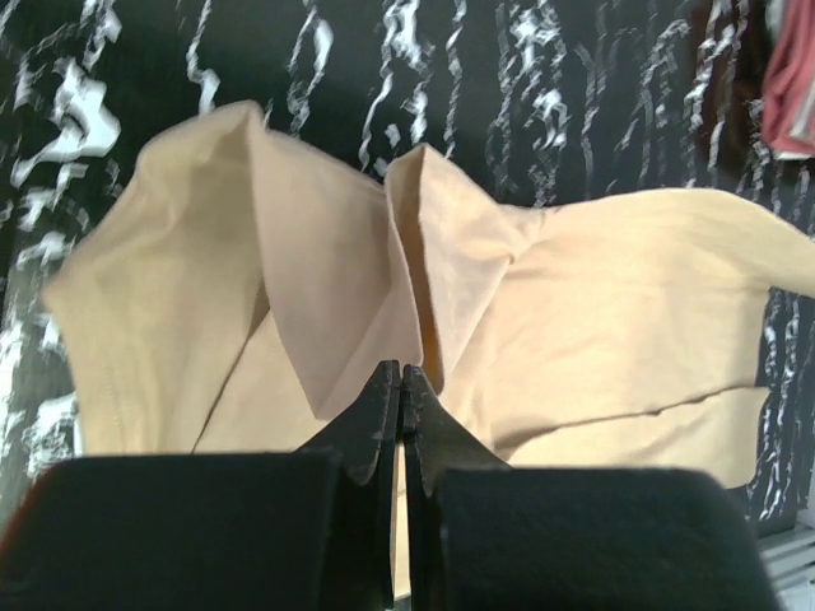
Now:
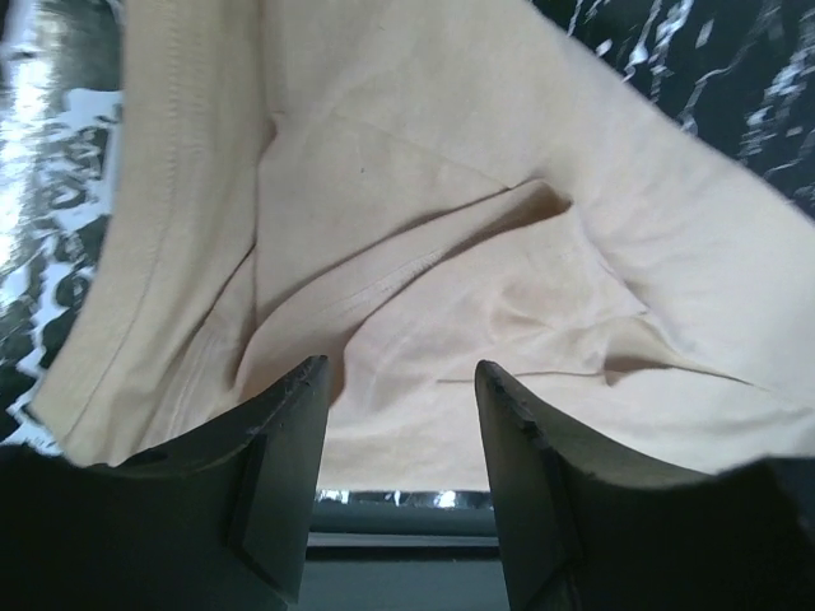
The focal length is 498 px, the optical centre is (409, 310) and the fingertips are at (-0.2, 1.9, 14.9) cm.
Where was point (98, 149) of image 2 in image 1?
[66, 434]
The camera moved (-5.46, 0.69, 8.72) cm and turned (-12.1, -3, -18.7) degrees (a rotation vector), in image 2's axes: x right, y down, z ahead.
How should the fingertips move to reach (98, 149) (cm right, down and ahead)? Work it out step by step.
In image 1: (66, 434)
Lens distortion: small
With the camera's turn undone = (66, 434) rotated by (12.1, 3, 18.7) degrees = (101, 219)
Shift in y = 219 - 149 = 70 px
Pixels from centre = 219 - 310 = -91 px
Depth = (focal length × move down - pixels from centre × move ahead) / shift = (498 × 0.69 - (-91) × 8.72) / 70 = (343.62 - (-793.52)) / 70 = 1137.14 / 70 = 16.2 cm
Right of the camera = (x - centre x) × depth / focal length = (98 - 409) × 16.2 / 498 = -10.1 cm
Down from the camera = (y - centre y) × depth / focal length = (149 - 310) × 16.2 / 498 = -5.2 cm
From the fingertips = (right, down, depth) - fingertips = (-10.1, -5.2, 16.2) - (-0.2, 1.9, 14.9) = (-9.9, -7.1, 1.3) cm
Between the fingers? no
